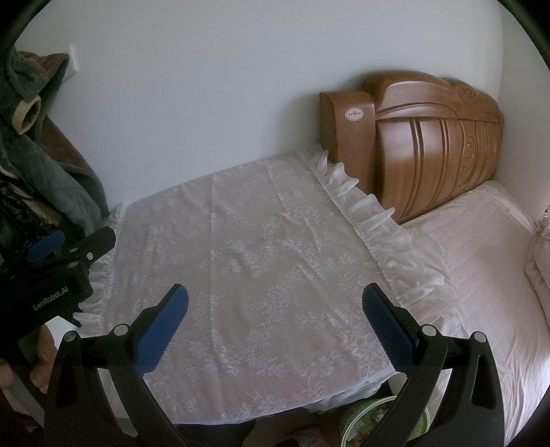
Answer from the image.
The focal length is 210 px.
Query: is point column 174, row 86 behind point column 234, row 368 depth-wise
Yes or no?
Result: Yes
Query: Camera-to-point column 302, row 277 range? (in cm) Digits only.
Result: 34.6
Query: Seen from the camera, which is farther off, point column 331, row 287 or point column 121, row 152?
Result: point column 121, row 152
Query: Based on this photo, what's the distance between point column 174, row 86 and point column 329, row 120? (in cm) Digits only.
Result: 40.4
Query: From this vantage point, how far off is point column 329, row 120? (in cm) Digits only.
Result: 48.7
Query: Compute the depth of point column 268, row 66 in camera coordinates. (in cm) Digits only.
Result: 42.1
